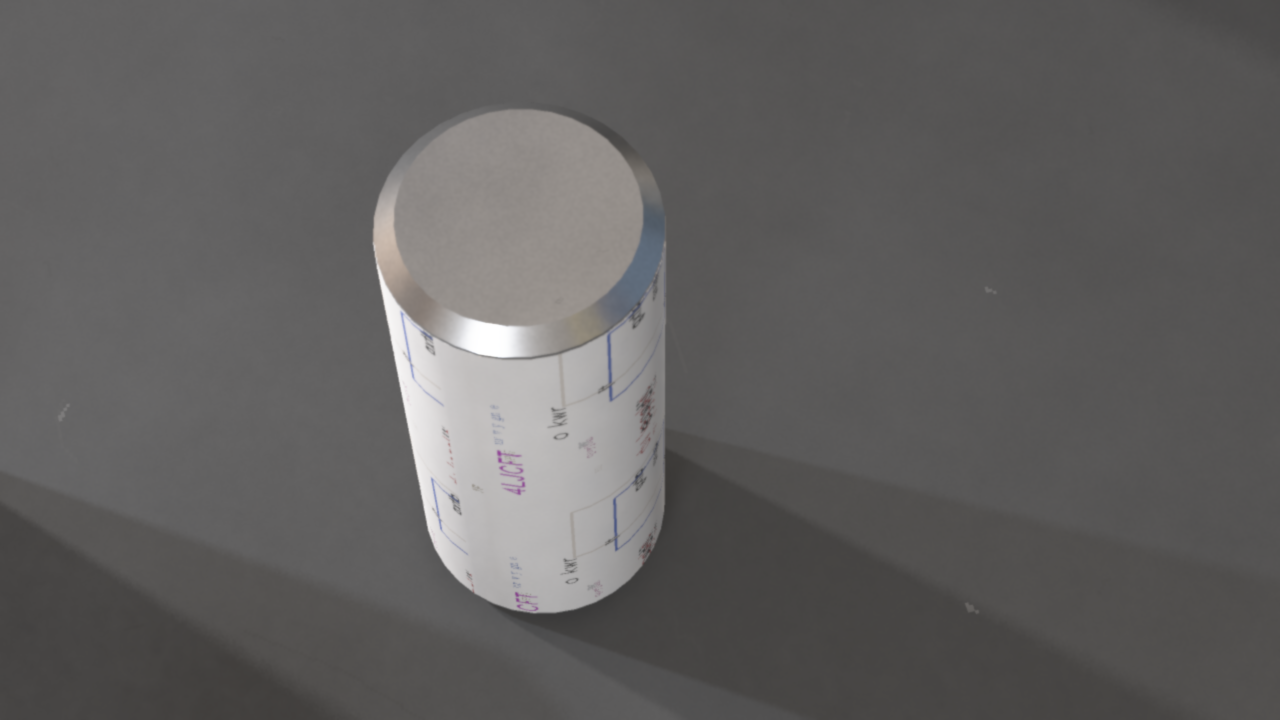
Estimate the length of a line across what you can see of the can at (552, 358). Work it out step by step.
Actual size ≈ 5.2 cm
Edge pixels: (395, 358), (664, 358)
Size in the image = 664 - 395 = 269 px
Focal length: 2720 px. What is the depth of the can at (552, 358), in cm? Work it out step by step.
Depth = focal length * actual size / size in the image = 2720 * 5.2 / 269 = 52.6 cm
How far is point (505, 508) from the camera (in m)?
0.542
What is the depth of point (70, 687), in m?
0.591
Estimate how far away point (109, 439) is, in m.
0.617
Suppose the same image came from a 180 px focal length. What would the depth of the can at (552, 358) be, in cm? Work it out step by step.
Depth = focal length * actual size / size in the image = 180 * 5.2 / 269 = 3.5 cm
